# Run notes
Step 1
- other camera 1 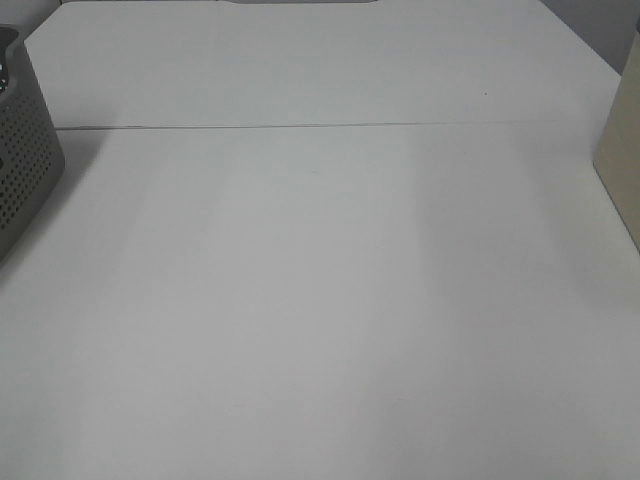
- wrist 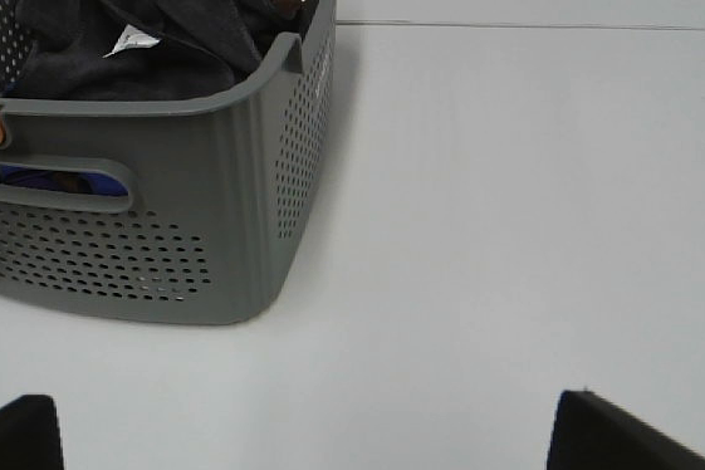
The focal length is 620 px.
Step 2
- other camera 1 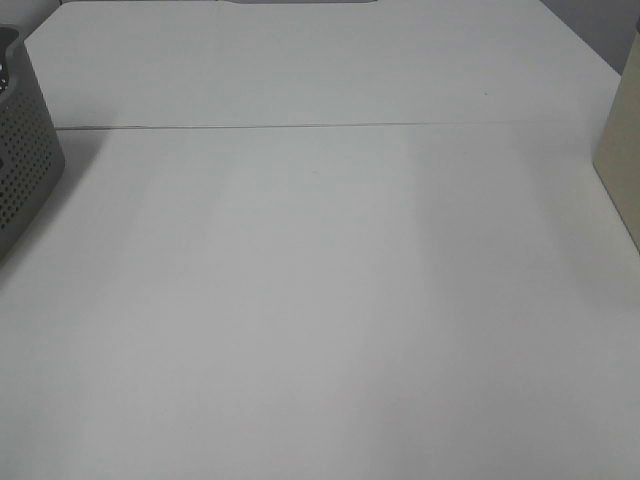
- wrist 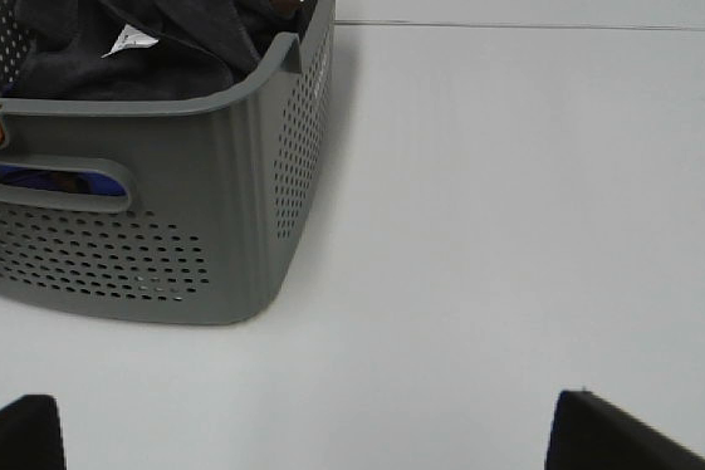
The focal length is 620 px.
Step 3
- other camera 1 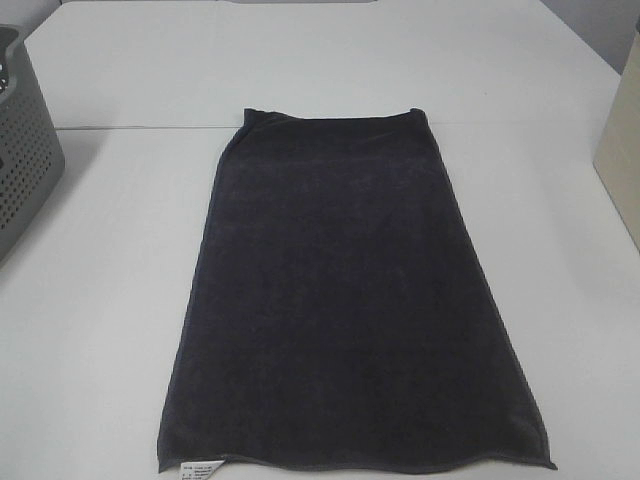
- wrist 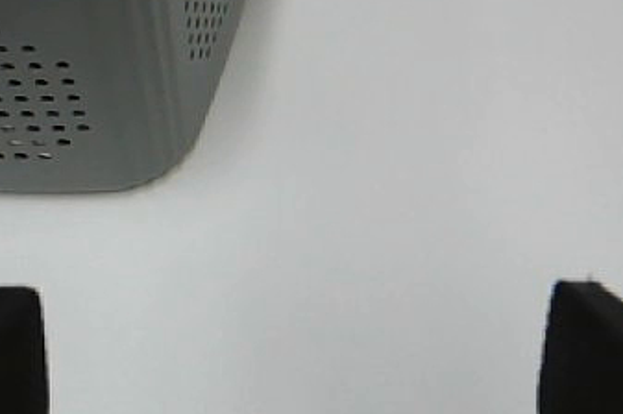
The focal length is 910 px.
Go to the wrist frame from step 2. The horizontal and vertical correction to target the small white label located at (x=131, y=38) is twelve centimetres to the left and seven centimetres up.
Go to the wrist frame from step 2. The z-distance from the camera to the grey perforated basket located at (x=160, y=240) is thirty-five centimetres.
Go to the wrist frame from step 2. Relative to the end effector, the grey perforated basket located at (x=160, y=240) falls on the left.
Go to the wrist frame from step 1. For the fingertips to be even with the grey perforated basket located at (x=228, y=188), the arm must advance twenty-two centimetres.
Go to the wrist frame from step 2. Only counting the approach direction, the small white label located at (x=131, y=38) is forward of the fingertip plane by thirty-eight centimetres.
